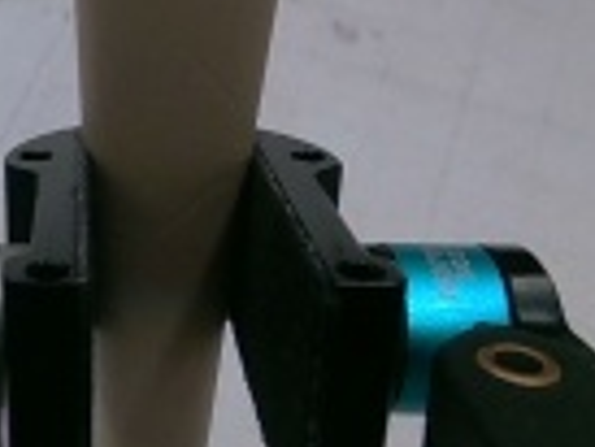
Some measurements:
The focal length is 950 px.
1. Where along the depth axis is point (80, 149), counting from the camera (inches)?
Point (80, 149) sits about 3.6 inches away.
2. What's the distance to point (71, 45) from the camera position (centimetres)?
29.2 centimetres.
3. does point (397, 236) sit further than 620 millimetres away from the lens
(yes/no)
no
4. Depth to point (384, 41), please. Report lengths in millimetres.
It's about 307 millimetres away.
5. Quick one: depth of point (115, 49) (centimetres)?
Roughly 8.1 centimetres.
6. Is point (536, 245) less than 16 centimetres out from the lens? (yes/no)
no
